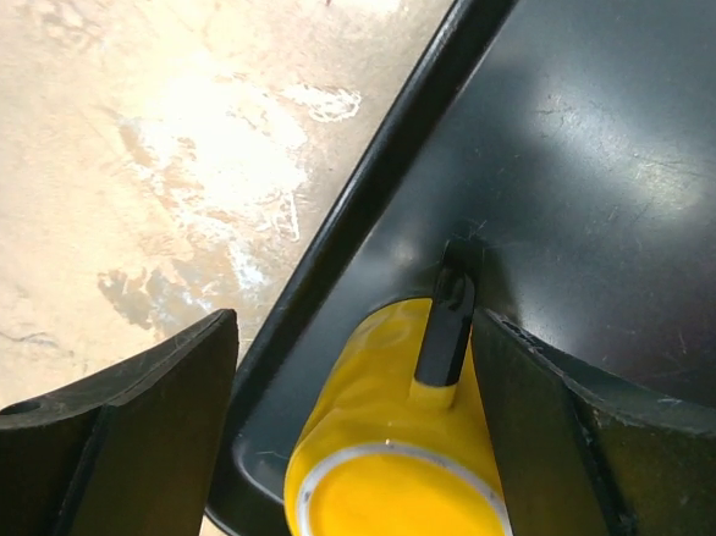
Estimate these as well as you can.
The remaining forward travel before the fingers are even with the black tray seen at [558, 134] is 6.8 centimeters.
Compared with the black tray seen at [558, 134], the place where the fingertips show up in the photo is lower.
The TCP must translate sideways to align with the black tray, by 7.6 centimeters to the right.
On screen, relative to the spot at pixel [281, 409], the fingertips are higher.
